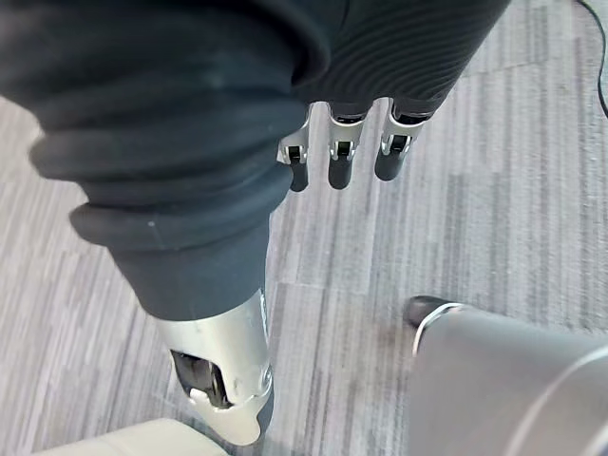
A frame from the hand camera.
the point at x=24, y=332 z distance from camera (mm) ... 1450
the point at x=339, y=408 depth (from camera) (mm) ... 550
depth of the point at x=266, y=23 (mm) ... 46
depth of the point at x=295, y=293 (mm) ... 642
range the point at x=339, y=408 to the point at x=386, y=211 (mm) ... 394
the point at x=384, y=157 distance from viewpoint (mm) ... 167
sensor-to-point at x=386, y=211 distance (mm) ... 583
